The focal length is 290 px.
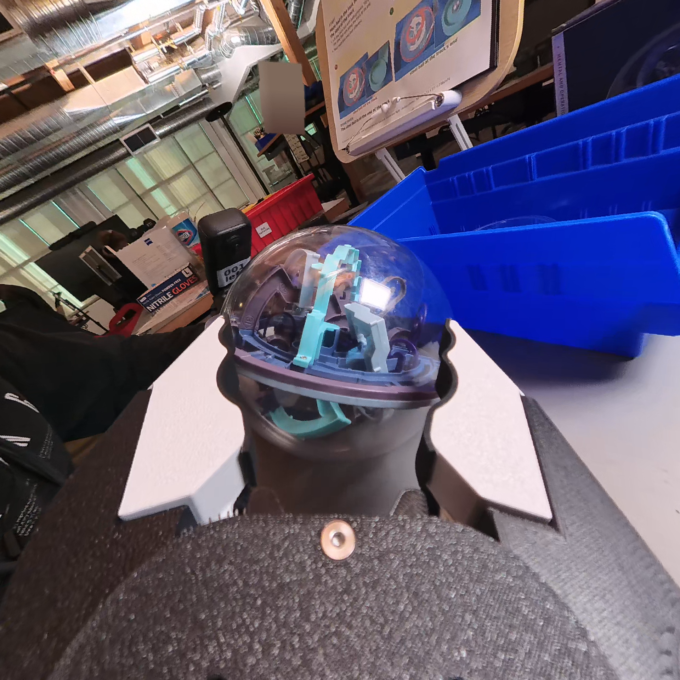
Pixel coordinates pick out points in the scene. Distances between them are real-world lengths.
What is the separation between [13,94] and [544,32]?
6121mm

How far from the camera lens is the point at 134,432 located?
7.3 centimetres

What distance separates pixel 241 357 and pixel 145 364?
38.5 cm

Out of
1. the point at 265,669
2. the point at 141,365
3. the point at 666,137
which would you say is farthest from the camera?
the point at 141,365

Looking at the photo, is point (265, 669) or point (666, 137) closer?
point (265, 669)

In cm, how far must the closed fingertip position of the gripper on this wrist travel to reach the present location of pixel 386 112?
42.4

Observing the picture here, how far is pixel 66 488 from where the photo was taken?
0.060 metres

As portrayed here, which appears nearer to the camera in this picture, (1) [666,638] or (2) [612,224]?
(1) [666,638]

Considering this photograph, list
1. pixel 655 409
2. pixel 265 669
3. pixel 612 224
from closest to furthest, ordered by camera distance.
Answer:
pixel 265 669 → pixel 612 224 → pixel 655 409

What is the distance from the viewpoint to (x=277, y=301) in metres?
0.140

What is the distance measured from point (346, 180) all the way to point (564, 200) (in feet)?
11.777

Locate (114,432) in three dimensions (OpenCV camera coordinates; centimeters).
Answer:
(-5.7, 2.4, 7.2)

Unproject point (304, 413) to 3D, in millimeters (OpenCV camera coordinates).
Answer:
(-17, 34, 134)

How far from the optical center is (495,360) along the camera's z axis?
0.743ft

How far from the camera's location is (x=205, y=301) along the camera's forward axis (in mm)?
763

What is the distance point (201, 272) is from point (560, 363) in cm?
123.6

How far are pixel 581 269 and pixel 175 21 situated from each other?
6.552 meters

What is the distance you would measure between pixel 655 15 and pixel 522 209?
15.4 cm

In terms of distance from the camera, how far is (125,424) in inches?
2.95

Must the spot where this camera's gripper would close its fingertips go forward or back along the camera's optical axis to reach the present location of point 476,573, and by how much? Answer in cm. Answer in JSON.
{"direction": "back", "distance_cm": 10.7}

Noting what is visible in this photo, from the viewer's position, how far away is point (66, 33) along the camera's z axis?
241.8 centimetres

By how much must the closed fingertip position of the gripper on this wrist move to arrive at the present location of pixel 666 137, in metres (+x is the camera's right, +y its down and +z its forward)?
(0.265, -0.150, 0.079)

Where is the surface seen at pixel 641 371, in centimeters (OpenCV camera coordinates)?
(18.0, 1.9, 17.1)

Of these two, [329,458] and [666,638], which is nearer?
[666,638]

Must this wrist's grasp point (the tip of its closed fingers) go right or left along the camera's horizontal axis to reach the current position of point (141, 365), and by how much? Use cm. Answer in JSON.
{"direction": "left", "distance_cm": 29.2}

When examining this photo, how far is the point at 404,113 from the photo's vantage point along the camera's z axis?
0.395 meters

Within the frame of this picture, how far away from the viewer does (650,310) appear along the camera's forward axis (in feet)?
0.490
